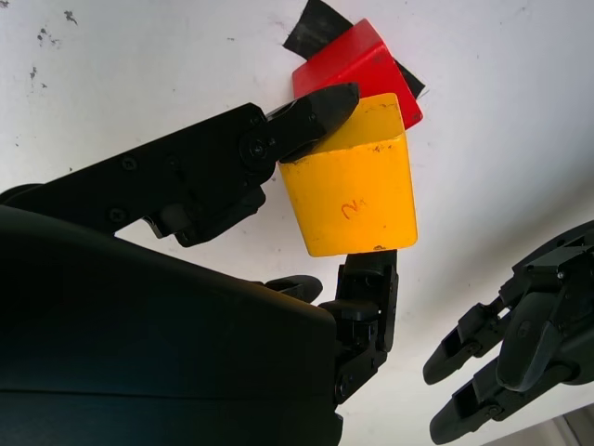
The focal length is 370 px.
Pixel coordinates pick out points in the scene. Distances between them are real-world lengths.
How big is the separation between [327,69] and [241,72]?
0.06 meters

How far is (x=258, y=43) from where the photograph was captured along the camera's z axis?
0.663 feet

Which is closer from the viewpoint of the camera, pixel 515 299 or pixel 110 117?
pixel 110 117

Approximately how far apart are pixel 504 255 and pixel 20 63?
38.5 cm

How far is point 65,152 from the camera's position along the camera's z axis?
0.795 feet

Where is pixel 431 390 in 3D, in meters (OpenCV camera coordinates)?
(0.190, 0.251, 0.547)

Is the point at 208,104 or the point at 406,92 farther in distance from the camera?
the point at 208,104

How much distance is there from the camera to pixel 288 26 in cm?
19.7

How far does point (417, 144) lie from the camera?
0.25m

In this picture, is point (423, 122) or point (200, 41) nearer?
point (200, 41)

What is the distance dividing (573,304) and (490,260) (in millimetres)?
133

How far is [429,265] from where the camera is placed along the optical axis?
341 mm

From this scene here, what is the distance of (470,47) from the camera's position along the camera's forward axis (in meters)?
0.21

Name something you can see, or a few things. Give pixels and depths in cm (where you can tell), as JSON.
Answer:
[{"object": "red block", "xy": [358, 62], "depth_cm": 16.5}, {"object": "yellow block", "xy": [348, 190]}]

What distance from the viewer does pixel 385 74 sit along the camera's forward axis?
168mm

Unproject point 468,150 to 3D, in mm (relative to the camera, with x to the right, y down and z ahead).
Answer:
(116, -52, 257)

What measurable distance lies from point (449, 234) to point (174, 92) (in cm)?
24.1

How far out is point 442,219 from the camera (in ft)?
0.99
